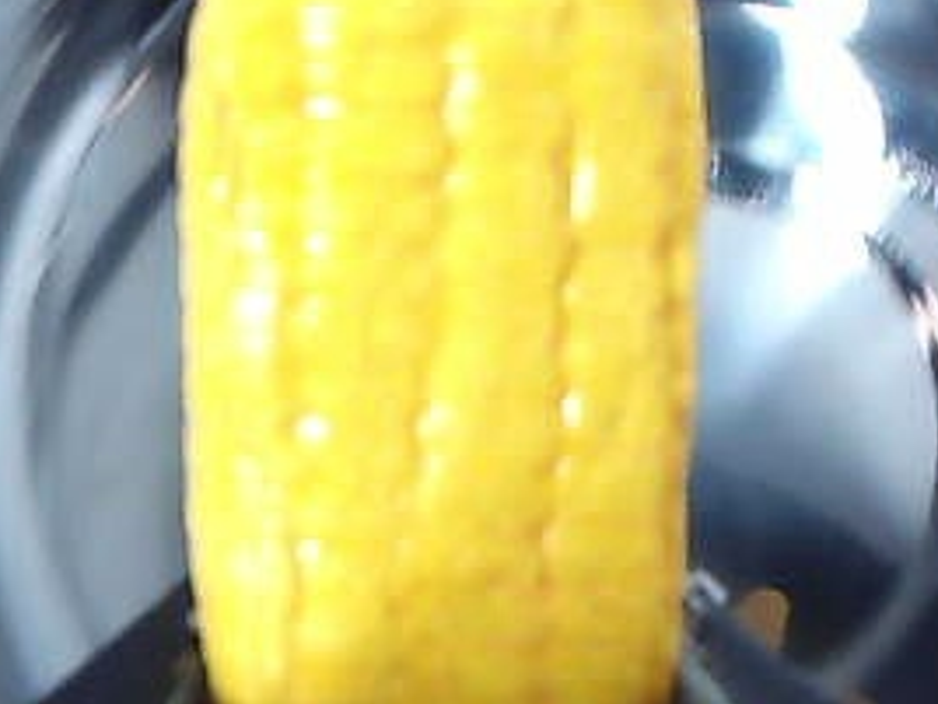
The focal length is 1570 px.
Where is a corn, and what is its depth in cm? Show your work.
Location: (442, 103)
Endpoints: (185, 328), (689, 331)
Apparent size = √((689 − 185)² + (331 − 328)²) = 504 px
Actual size ≈ 3.3 cm
Distance = focal length × actual size ÷ apparent size = 1570 × 3.3 ÷ 504 = 10.3 cm
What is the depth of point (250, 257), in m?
0.100
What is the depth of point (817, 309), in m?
0.347
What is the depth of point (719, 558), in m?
0.337
